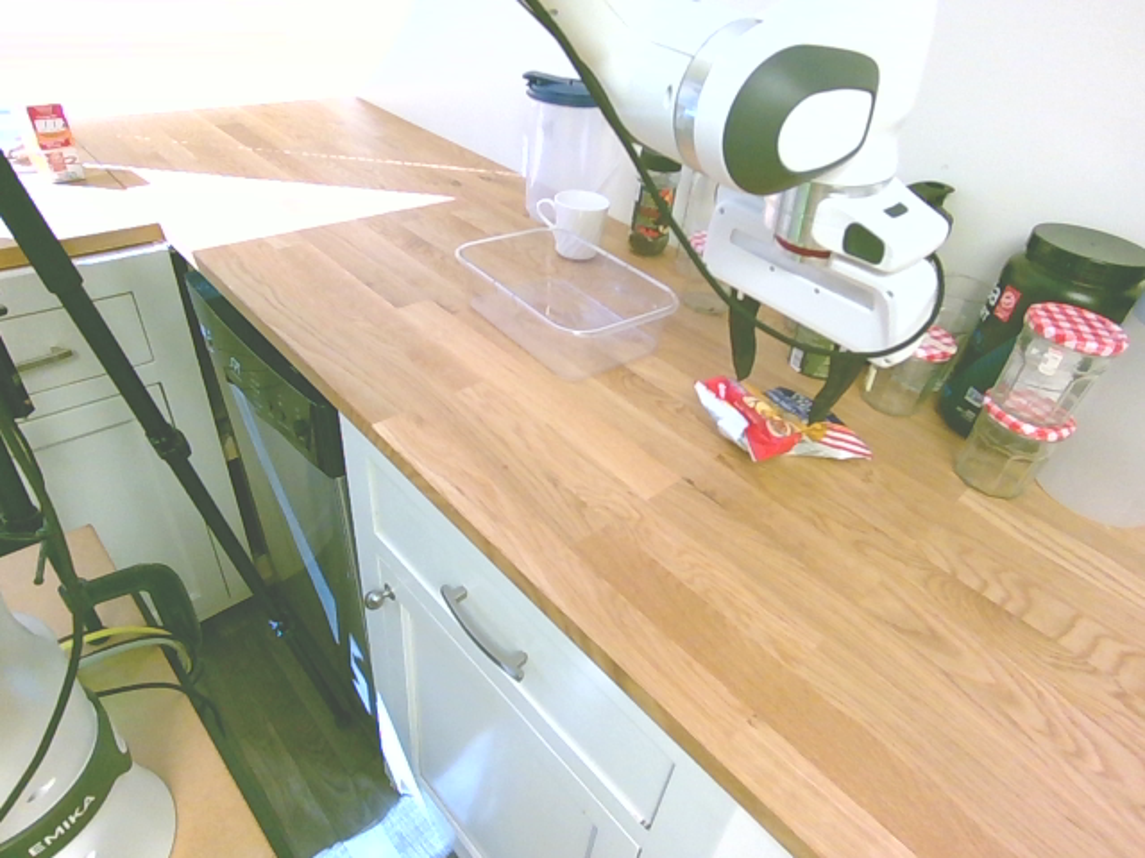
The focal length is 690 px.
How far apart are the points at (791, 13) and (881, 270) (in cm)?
17.5
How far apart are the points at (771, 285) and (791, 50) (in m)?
0.217
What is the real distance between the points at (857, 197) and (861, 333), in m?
0.100
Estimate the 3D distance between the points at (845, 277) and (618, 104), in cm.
20.6
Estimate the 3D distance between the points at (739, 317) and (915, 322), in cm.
16.4
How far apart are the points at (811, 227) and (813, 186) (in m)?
0.029
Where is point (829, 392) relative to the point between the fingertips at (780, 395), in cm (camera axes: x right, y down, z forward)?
2.1, 0.0, -6.4
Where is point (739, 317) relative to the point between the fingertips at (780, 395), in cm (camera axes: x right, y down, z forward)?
-4.2, -7.0, -1.6
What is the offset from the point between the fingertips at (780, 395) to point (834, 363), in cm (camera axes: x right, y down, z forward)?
1.9, -2.2, -8.0
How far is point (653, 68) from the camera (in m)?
0.430
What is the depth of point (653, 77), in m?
0.430
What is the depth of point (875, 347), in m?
0.512
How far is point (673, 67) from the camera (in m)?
0.417
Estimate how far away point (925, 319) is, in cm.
49.7
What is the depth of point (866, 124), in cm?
41.3
